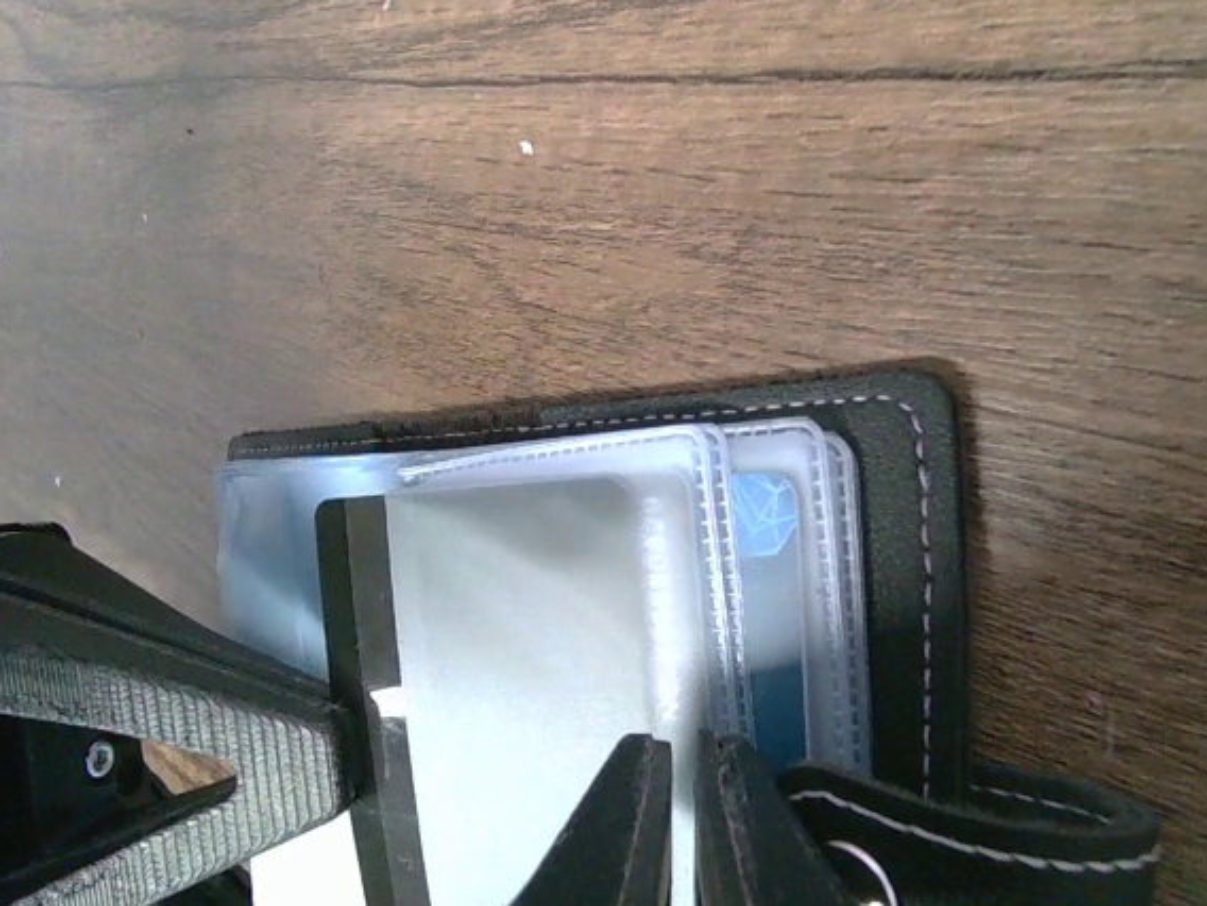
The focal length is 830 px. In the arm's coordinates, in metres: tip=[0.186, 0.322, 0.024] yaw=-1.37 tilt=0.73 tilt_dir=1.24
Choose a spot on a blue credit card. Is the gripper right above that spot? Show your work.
Blue credit card: at (776, 581)
Where the gripper would land: (685, 786)
Offset right in the picture ≈ 0.011 m
Offset up in the picture ≈ 0.025 m
Picture right, in the arm's axes = (cos(yaw), sin(yaw)) = (cos(-1.37), sin(-1.37)) = (0.199, -0.980)
Picture up, in the arm's axes = (-sin(yaw), cos(yaw)) = (0.980, 0.199)
Move = offset right × picture right + offset up × picture up = 0.011 × (0.199, -0.980) + 0.025 × (0.980, 0.199) = (0.027, -0.006) m
Target = tip + move = (0.186, 0.322) + (0.027, -0.006) = (0.213, 0.316) m
Distance to move = √(0.027² + (-0.006)²) = 0.028 m
Lined up (within 0.02 m)? 0.028 ≥ 0.02, so no
